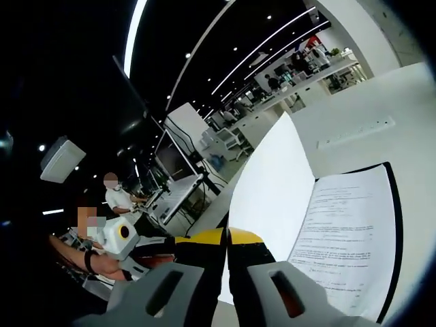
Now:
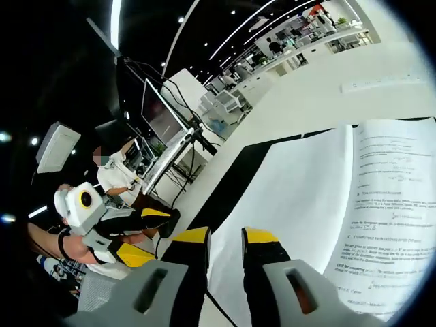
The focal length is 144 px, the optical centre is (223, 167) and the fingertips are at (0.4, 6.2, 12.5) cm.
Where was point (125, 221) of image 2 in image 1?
[158, 246]
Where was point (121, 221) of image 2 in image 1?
[154, 246]
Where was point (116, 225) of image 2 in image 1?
[149, 249]
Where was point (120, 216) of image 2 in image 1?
[154, 243]
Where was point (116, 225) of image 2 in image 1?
[148, 249]
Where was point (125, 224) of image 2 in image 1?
[158, 249]
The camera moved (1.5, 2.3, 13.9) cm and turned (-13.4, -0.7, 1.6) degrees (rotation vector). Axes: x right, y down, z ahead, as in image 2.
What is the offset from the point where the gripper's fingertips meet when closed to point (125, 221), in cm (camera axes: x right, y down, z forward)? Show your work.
In image 1: (158, 246)
Lens distortion: too large to triangulate
Estimated depth ≈ 17.4 cm
Right of the camera ≈ -15.2 cm
Down from the camera ≈ 8.4 cm
Offset = (right, down, depth) − fingertips = (-15.2, 8.4, 17.4) − (0.4, 6.2, 12.5) = (-15.6, 2.2, 4.9) cm
If I closed now, would that point be between the fingertips? no
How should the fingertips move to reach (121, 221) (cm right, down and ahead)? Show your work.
In image 1: (154, 246)
Lens distortion: too large to triangulate
Estimated depth ≈ 17.1 cm
Right of the camera ≈ -15.9 cm
Down from the camera ≈ 8.4 cm
Offset = (right, down, depth) − fingertips = (-15.9, 8.4, 17.1) − (0.4, 6.2, 12.5) = (-16.3, 2.2, 4.6) cm
If I closed now, would that point be between the fingertips? no
